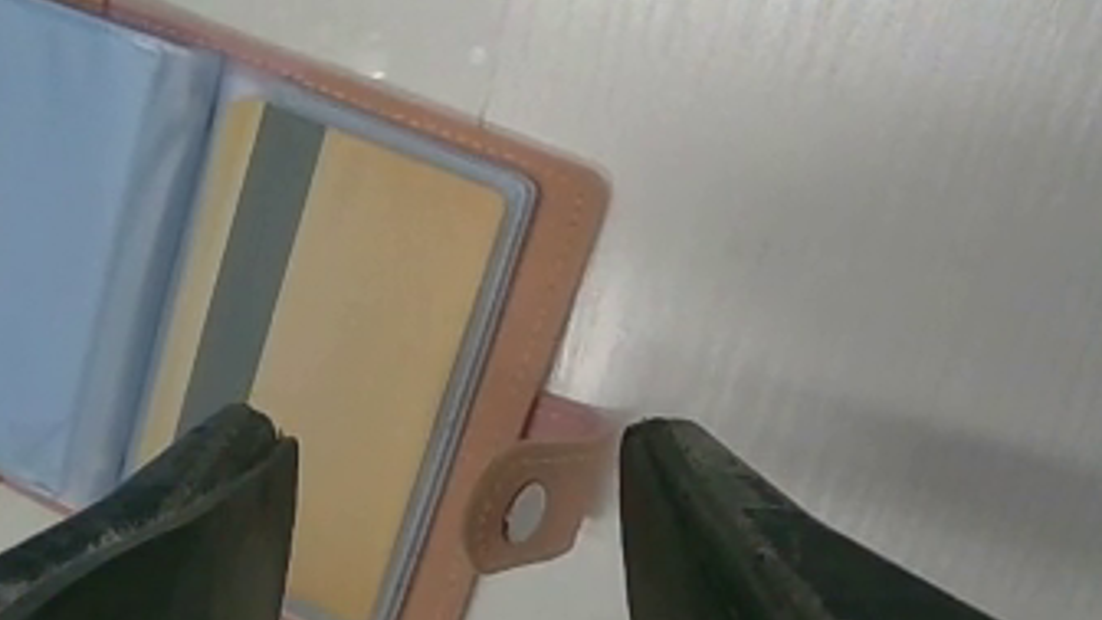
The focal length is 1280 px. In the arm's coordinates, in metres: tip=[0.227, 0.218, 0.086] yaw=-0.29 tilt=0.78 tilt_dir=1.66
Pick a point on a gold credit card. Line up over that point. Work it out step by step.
Gold credit card: at (385, 369)
Spot straight below the gripper: (624, 316)
Error right in the picture ~ -0.041 m
Error up in the picture ~ -0.011 m
Picture right, in the arm's axes = (cos(yaw), sin(yaw)) = (cos(-0.29), sin(-0.29)) = (0.958, -0.286)
Picture up, in the arm's axes = (-sin(yaw), cos(yaw)) = (0.286, 0.958)
Move = error right * picture right + error up * picture up = -0.041 * (0.958, -0.286) + (-0.011) * (0.286, 0.958) = (-0.042, 0.001) m
New position = tip + move = (0.227, 0.218) + (-0.042, 0.001) = (0.185, 0.219) m
Distance to move = sqrt((-0.042)**2 + 0.001**2) = 0.042 m
Lined up before the move (within 0.02 m)? 0.042 >= 0.02, so no
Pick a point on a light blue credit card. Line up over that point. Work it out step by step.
Light blue credit card: at (8, 237)
Spot straight below the gripper: (624, 316)
Error right in the picture ~ -0.118 m
Error up in the picture ~ 0.009 m
Picture right, in the arm's axes = (cos(yaw), sin(yaw)) = (cos(-0.29), sin(-0.29)) = (0.958, -0.286)
Picture up, in the arm's axes = (-sin(yaw), cos(yaw)) = (0.286, 0.958)
Move = error right * picture right + error up * picture up = -0.118 * (0.958, -0.286) + 0.009 * (0.286, 0.958) = (-0.110, 0.042) m
New position = tip + move = (0.227, 0.218) + (-0.110, 0.042) = (0.117, 0.260) m
Distance to move = sqrt((-0.110)**2 + 0.042**2) = 0.118 m
Lined up before the move (within 0.02 m)? 0.118 >= 0.02, so no
